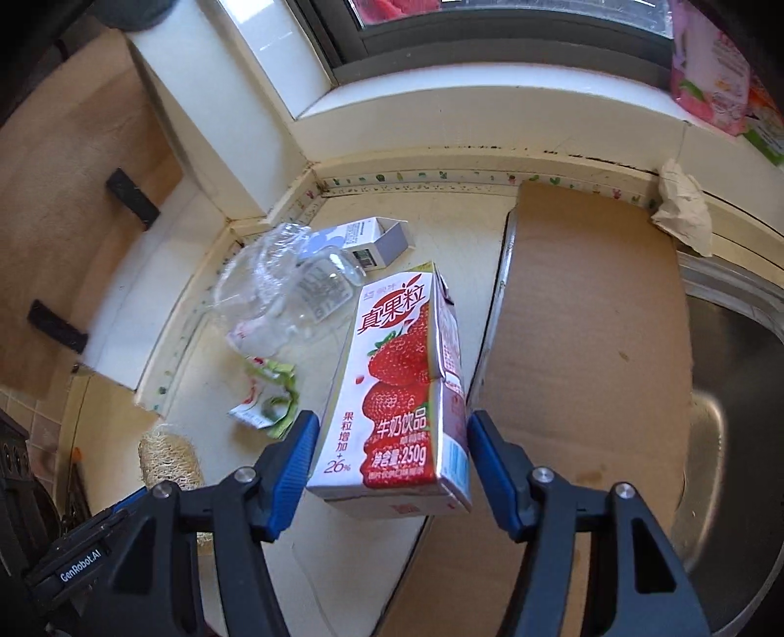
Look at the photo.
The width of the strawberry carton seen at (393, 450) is 2.1in.
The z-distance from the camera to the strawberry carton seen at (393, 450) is 3.6in.
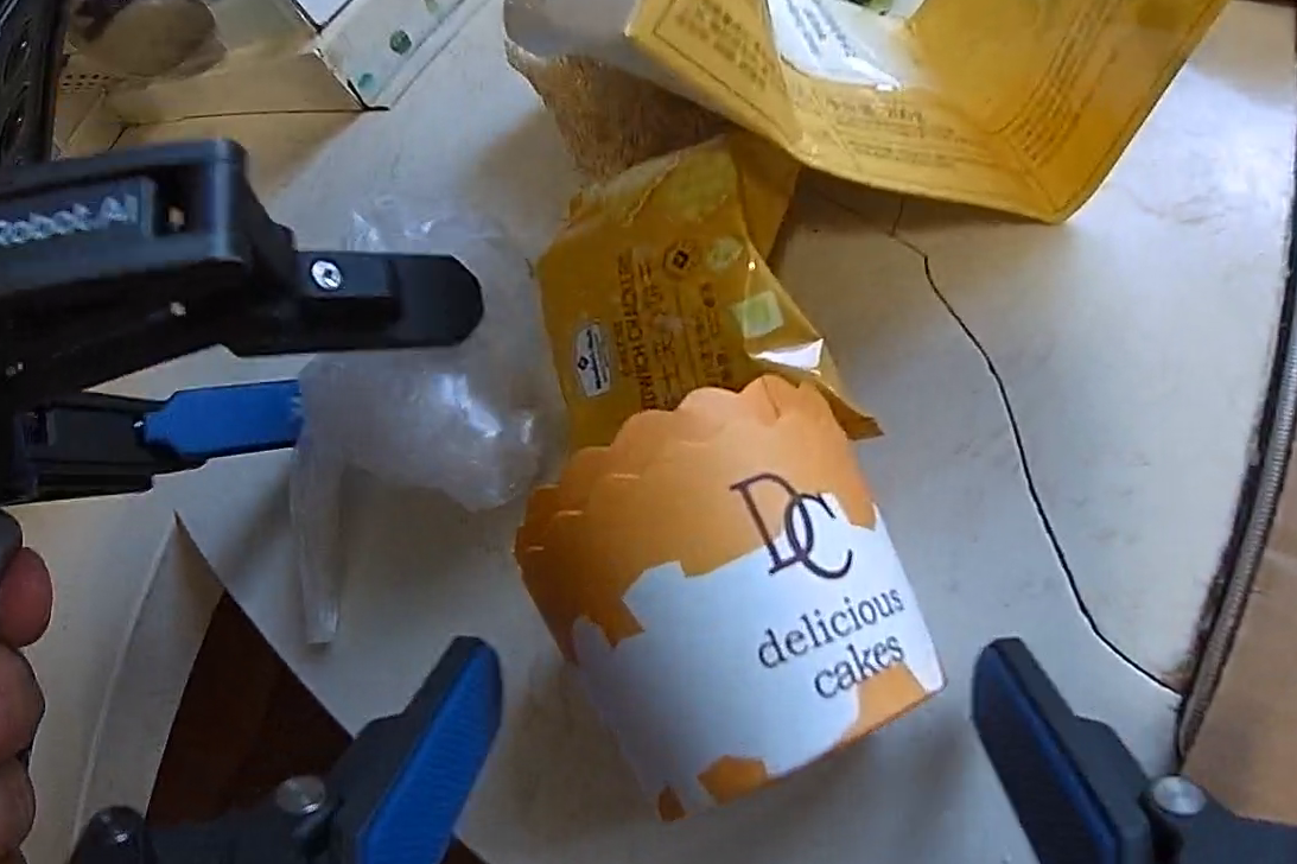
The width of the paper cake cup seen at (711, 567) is 2.0in.
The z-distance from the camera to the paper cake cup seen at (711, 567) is 3.6in.
